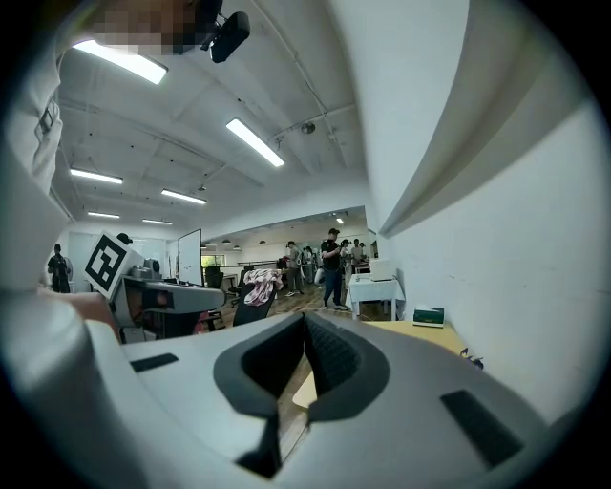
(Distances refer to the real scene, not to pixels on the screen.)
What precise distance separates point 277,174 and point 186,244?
279.8cm

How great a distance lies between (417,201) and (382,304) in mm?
2426

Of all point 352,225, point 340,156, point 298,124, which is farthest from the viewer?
point 352,225

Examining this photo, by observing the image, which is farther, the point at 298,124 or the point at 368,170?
the point at 368,170

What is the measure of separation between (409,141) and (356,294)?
5.345 ft

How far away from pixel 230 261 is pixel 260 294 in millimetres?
4957

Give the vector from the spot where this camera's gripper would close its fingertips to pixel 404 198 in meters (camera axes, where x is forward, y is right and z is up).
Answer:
(0.714, 0.668, 0.342)

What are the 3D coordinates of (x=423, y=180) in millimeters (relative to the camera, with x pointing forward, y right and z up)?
(574, 602, 308)

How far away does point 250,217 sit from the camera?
4.12 meters

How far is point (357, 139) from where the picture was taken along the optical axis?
2.20 meters

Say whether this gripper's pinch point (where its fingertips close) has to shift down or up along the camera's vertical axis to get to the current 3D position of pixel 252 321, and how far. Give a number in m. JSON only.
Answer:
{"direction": "down", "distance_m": 0.696}

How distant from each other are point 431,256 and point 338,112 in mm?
2047

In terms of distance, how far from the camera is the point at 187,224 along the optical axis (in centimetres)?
527.0

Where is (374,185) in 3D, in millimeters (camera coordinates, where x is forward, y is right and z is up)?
(1973, 1064, 850)

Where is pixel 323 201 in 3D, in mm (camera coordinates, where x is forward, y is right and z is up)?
(3274, 438, 931)

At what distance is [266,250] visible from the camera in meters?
5.23

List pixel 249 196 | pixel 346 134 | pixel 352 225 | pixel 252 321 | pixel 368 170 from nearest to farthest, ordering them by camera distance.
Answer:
1. pixel 252 321
2. pixel 346 134
3. pixel 368 170
4. pixel 249 196
5. pixel 352 225

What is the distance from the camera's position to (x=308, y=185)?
11.377 ft

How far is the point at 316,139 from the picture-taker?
2.40 metres

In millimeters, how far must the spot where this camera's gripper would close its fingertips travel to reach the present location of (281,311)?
3122

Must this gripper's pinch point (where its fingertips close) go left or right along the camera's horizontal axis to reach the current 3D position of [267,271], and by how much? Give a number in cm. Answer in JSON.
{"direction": "left", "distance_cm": 36.3}

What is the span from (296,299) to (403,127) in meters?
3.86

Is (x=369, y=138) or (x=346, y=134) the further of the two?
(x=346, y=134)

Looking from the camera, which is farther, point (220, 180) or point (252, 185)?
point (252, 185)

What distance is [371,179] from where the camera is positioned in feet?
6.99

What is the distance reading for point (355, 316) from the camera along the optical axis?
1670 mm

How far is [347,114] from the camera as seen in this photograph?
1.65 metres
